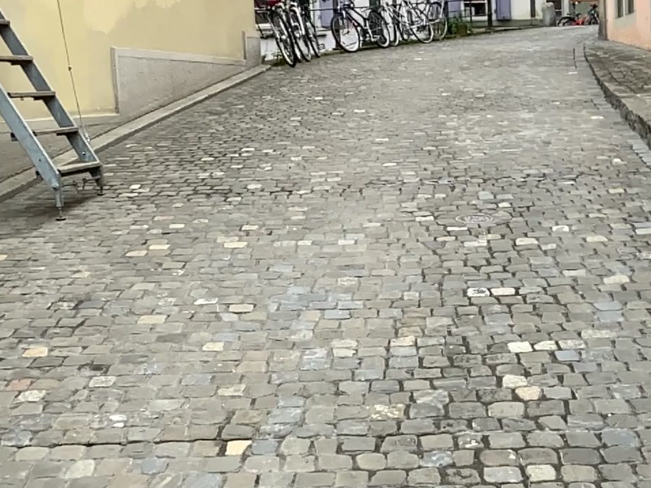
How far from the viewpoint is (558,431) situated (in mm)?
3255

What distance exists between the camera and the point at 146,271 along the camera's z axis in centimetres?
498

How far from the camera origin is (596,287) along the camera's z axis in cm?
447

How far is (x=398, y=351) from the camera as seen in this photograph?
154 inches

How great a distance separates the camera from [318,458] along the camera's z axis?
124 inches

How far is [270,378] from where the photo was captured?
3743mm

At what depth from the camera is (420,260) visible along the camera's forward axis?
491 centimetres
